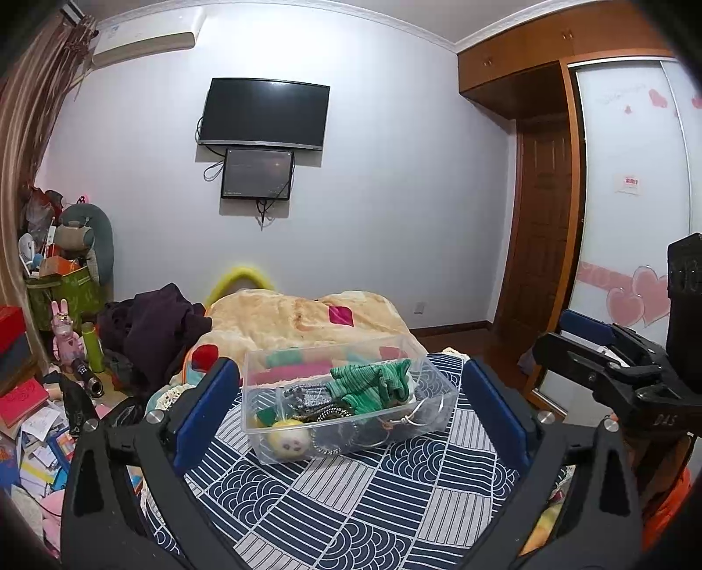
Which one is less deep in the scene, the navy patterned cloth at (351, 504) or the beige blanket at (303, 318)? the navy patterned cloth
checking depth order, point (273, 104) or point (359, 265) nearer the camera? point (273, 104)
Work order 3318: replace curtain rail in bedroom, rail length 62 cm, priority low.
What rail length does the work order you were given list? 62 cm
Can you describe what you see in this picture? A cluttered bedroom with a see-through bin of assorted items on a navy and white patterned cloth, robot grippers in the foreground, and a screen mounted on the white wall.
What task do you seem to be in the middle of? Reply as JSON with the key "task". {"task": "sorting or picking up items from a clear plastic bin"}
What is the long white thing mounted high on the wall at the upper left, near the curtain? It is an air conditioner.
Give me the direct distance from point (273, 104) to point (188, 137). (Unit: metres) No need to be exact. 0.5 m
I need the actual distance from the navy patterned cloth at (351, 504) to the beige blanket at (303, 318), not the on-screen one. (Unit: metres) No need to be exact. 0.7 m
